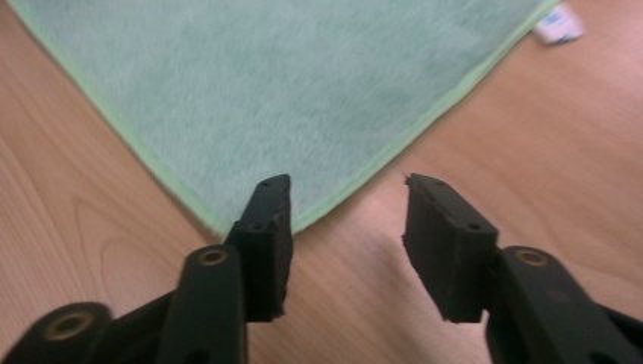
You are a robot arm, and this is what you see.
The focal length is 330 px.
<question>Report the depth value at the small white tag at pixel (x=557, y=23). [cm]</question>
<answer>17.3 centimeters</answer>
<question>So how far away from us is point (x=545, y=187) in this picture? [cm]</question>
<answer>13.9 centimeters</answer>
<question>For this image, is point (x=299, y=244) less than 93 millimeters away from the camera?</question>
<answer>No</answer>
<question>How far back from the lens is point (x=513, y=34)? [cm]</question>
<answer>17.3 centimeters</answer>
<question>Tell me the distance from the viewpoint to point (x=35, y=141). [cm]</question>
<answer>17.2 centimeters</answer>
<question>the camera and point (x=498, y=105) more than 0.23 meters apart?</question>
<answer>No</answer>
